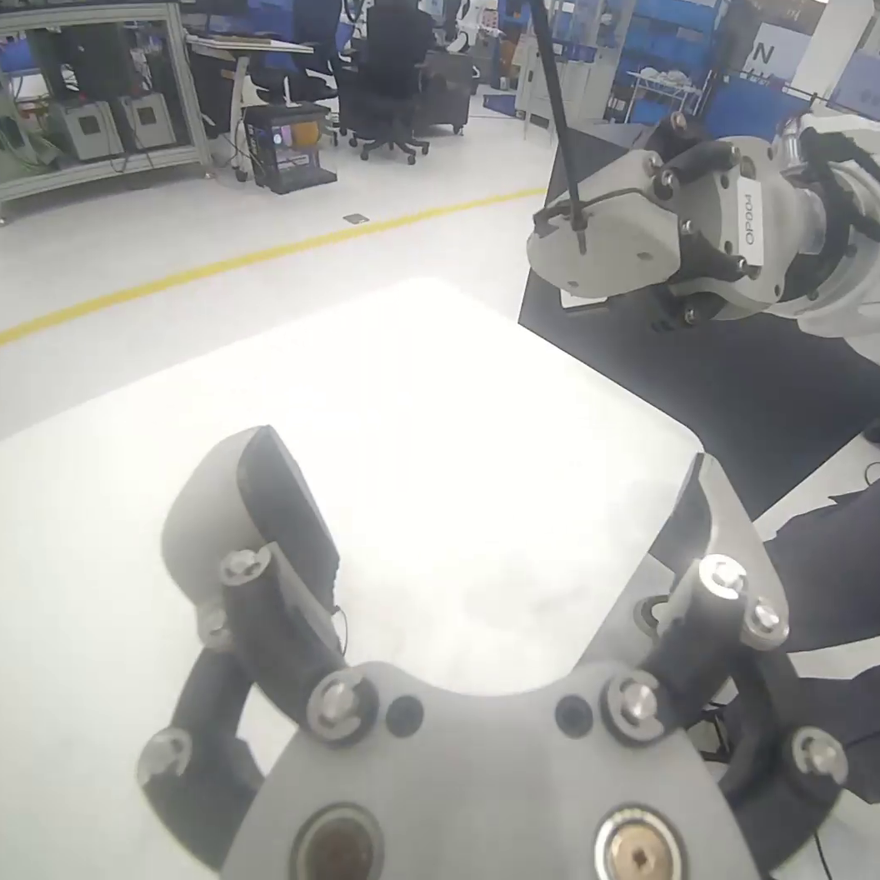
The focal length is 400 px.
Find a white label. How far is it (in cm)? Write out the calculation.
Position in the image: (751, 197)
Opposite edges: (749, 178), (752, 265)
Apparent size = sqrt((752 - 749)^2 + (265 - 178)^2) = 87 px
Real size ≈ 3.9 cm
Depth = focal length * real size / apparent size = 400 * 3.9 / 87 = 17.9 cm
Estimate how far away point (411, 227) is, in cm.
247.0
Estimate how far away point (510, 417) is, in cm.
54.6
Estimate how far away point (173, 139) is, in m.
2.251
